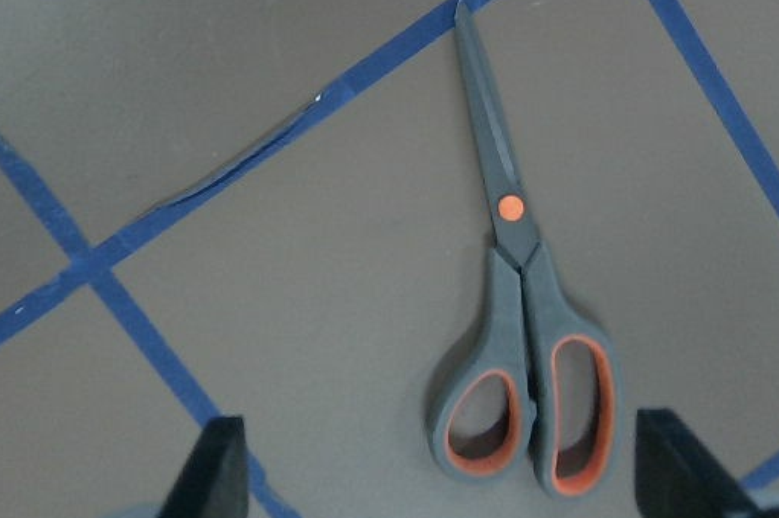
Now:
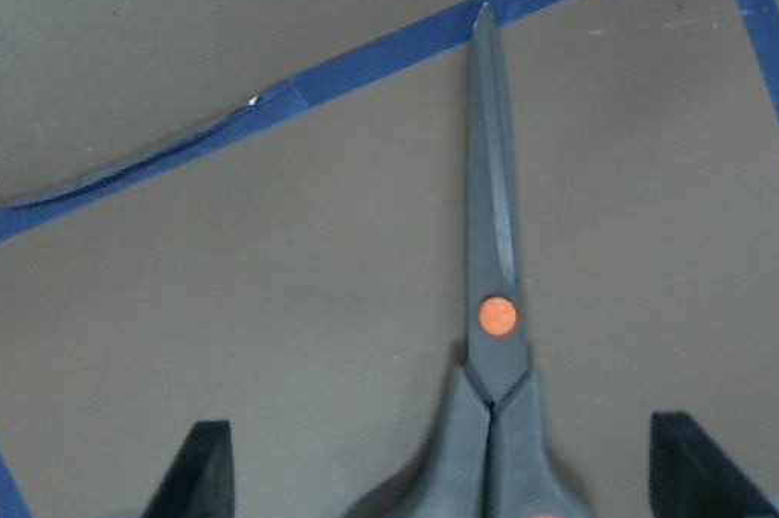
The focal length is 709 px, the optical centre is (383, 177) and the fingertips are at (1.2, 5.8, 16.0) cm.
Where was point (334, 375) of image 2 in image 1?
[408, 273]
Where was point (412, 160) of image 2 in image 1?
[432, 115]
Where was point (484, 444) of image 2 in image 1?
[519, 295]
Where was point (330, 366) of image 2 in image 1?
[404, 268]
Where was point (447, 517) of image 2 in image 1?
[505, 348]
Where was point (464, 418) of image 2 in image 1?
[503, 281]
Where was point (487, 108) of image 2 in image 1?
[475, 71]
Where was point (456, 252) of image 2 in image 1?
[474, 171]
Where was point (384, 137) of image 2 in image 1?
[410, 104]
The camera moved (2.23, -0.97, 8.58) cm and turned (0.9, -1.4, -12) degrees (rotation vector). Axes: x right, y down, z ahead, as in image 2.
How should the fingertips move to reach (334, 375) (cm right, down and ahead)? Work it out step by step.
Same point in image 1: (408, 273)
Lens distortion: small
Corrected for the turn = (408, 273) rotated by (-0.9, 1.4, 12) degrees = (404, 289)
Disparity in y = 289 - 375 = -86 px
Pixels from centre = 289 - 177 = 112 px
Depth = (focal length * move down - pixels from centre * move ahead) / disparity = (709 * (-0.97) - 112 * 8.58) / (-86) = (-687.73 - 960.96) / (-86) = -1648.69 / (-86) = 19.2 cm
Right of the camera = (x - centre x) * depth / focal length = (334 - 383) * 19.2 / 709 = -1.3 cm
Down from the camera = (y - centre y) * depth / focal length = (375 - 177) * 19.2 / 709 = 5.4 cm
From the fingertips = (right, down, depth) - fingertips = (-1.3, 5.4, 19.2) - (1.2, 5.8, 16.0) = (-2.5, -0.4, 3.2) cm
Would the fingertips close on that exact spot? no
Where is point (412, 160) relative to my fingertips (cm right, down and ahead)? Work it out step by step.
Same point in image 1: (432, 115)
Lens distortion: small
Corrected for the turn = (432, 115) rotated by (-0.9, 1.4, 12) degrees = (460, 139)
Disparity in x = 460 - 412 = 48 px
Pixels from centre = 460 - 383 = 77 px
Depth = (focal length * move right - pixels from centre * move ahead) / disparity = (709 * 2.23 - 77 * 8.58) / 48 = (1581.07 - 660.66) / 48 = 920.41 / 48 = 19.2 cm
Right of the camera = (x - centre x) * depth / focal length = (412 - 383) * 19.2 / 709 = 0.8 cm
Down from the camera = (y - centre y) * depth / focal length = (160 - 177) * 19.2 / 709 = -0.5 cm
From the fingertips = (right, down, depth) - fingertips = (0.8, -0.5, 19.2) - (1.2, 5.8, 16.0) = (-0.4, -6.3, 3.2) cm
Would the fingertips close on that exact spot? no
